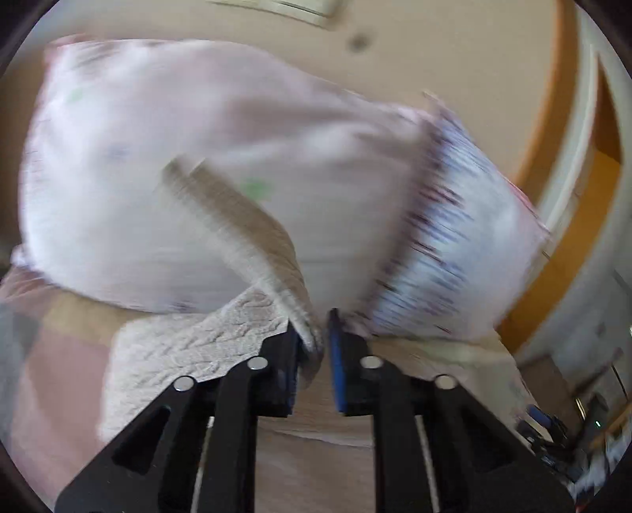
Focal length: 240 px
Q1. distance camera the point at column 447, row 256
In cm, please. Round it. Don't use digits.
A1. Thirty-four centimetres.

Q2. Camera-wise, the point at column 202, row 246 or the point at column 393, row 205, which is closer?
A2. The point at column 202, row 246.

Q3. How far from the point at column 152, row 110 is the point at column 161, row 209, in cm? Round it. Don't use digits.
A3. Nine centimetres.

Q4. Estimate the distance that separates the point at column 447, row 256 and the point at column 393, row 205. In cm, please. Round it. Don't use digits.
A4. Sixteen centimetres.

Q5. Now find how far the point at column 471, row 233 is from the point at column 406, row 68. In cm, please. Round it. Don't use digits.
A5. Twenty-eight centimetres.

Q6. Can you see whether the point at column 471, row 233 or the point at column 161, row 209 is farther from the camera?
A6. The point at column 471, row 233.

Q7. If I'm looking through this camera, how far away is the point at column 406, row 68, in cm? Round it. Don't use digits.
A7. Twenty-seven centimetres.

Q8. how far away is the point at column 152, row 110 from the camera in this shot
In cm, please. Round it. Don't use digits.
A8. Fourteen centimetres.

